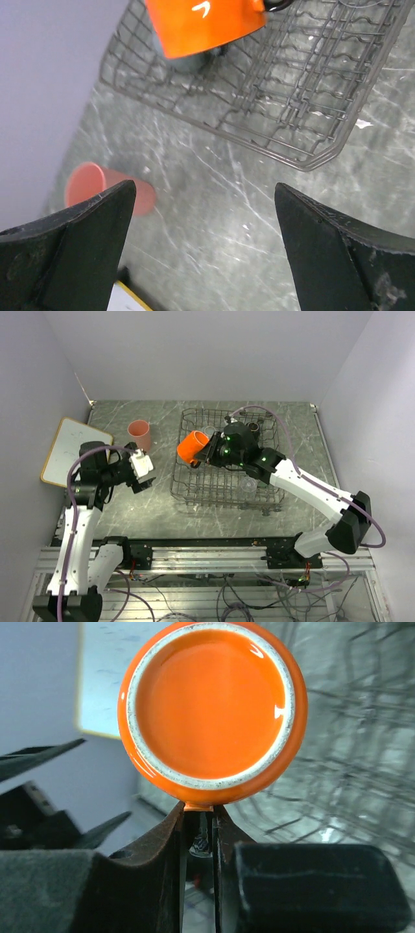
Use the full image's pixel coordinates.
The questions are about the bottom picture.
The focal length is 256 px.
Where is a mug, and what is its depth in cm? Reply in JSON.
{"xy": [211, 707], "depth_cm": 10.7}
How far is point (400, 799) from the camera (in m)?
0.281
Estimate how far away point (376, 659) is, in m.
0.290
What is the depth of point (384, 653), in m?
0.285
